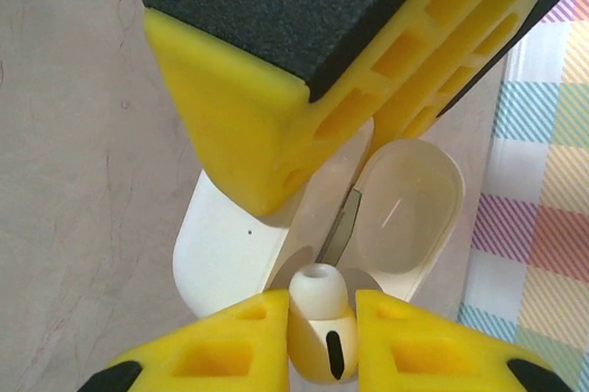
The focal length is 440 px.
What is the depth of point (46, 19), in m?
0.251
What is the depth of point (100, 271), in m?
0.291
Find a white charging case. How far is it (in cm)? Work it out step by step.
Location: (233, 253)
Opposite edges: (181, 228), (461, 204)
Size in the image = √((461 - 181)² + (228 - 204)²) = 281 px
Physical size ≈ 6.1 cm
Distance = focal length × physical size / size in the image = 440 × 6.1 / 281 = 9.6 cm
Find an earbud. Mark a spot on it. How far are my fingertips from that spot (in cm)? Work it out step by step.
Where the fingertips would meet: at (321, 314), depth ≈ 9.3 cm
Earbud: at (323, 347), depth ≈ 8.4 cm
Ahead = object depth - fingertip depth = 8.4 - 9.3 = -0.9 cm
Right of the fingertips ≈ 0.0 cm
Down from the fingertips ≈ 0.3 cm
Distance = √(ahead² + right² + down²) = √((-0.9)² + 0.0² + 0.3²) = 0.9 cm
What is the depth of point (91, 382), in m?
0.059
